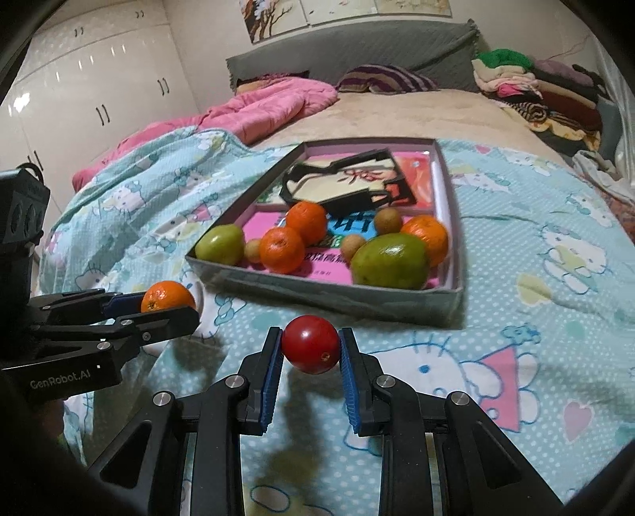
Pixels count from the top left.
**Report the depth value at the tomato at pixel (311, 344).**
It's roughly 0.104m from the lens.

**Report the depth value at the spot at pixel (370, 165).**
It's roughly 0.305m from the lens.

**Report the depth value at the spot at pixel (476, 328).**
It's roughly 0.126m from the lens.

